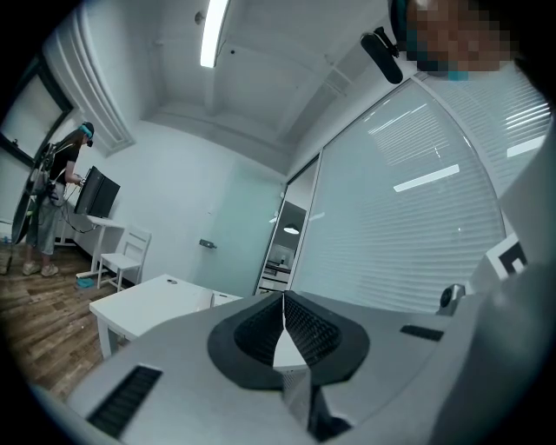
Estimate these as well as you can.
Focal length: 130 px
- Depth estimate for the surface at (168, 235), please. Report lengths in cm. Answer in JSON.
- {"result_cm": 138.7}
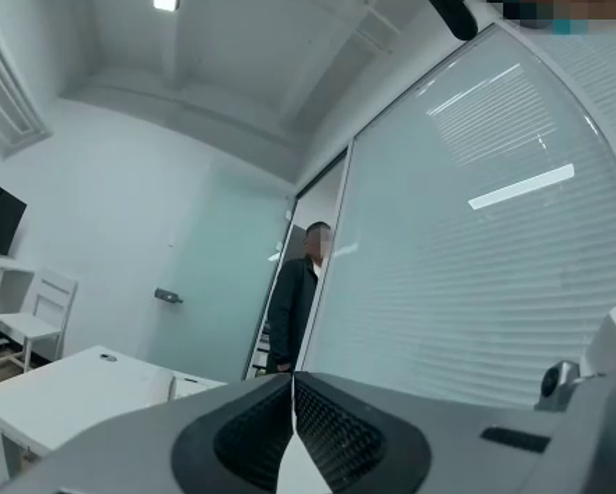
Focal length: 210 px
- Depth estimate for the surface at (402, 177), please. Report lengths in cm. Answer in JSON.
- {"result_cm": 86.0}
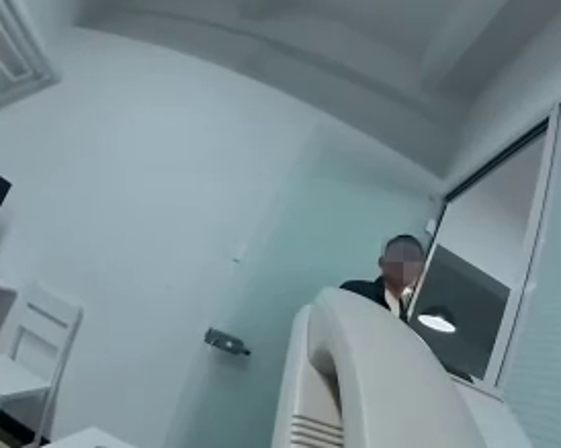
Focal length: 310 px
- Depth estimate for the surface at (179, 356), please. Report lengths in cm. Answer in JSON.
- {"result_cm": 144.9}
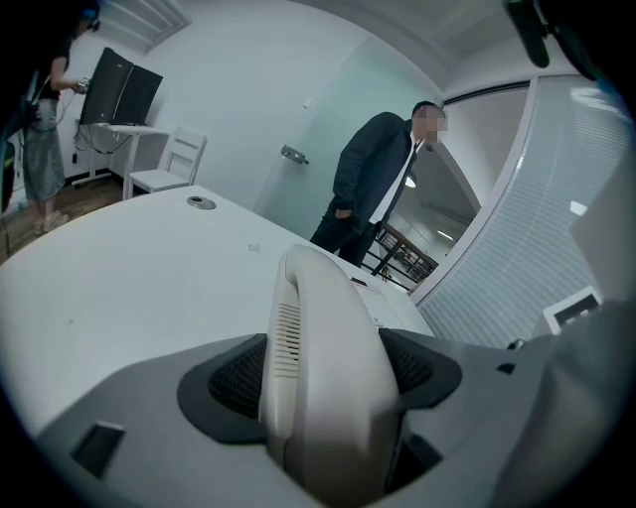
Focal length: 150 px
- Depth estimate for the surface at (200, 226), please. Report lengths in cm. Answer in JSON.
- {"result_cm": 21.7}
